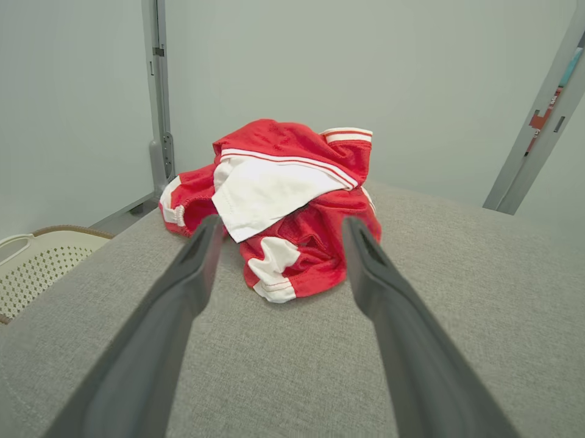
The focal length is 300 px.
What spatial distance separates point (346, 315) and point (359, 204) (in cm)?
9.8

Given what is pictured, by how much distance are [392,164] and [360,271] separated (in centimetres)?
76.5

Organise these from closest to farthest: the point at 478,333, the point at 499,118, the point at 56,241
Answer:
1. the point at 478,333
2. the point at 56,241
3. the point at 499,118

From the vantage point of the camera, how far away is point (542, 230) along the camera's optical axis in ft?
1.468

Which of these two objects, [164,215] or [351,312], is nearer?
[351,312]

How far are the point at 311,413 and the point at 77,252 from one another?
26.40 inches

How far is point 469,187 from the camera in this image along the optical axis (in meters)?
0.768

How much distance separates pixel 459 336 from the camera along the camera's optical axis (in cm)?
25.6

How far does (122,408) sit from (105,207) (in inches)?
33.96

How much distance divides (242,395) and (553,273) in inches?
14.09

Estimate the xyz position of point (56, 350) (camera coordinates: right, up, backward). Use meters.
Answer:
(-0.177, -0.100, -0.209)

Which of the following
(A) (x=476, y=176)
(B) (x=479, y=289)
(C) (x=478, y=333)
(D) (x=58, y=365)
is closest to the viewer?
(D) (x=58, y=365)

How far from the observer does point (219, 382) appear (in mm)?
204

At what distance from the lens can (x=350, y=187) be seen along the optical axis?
0.953 feet

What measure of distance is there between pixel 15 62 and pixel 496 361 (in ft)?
2.582

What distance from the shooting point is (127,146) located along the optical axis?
0.772 m

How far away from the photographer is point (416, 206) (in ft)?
1.468

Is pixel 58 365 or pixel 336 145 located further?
pixel 336 145

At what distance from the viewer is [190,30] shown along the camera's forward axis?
0.777 meters

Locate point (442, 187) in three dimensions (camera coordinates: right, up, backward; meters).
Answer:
(0.380, 0.083, -0.787)

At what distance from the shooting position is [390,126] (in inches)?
29.68

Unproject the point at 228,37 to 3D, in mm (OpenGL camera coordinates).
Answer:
(-170, 485, -761)

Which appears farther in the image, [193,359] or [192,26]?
[192,26]
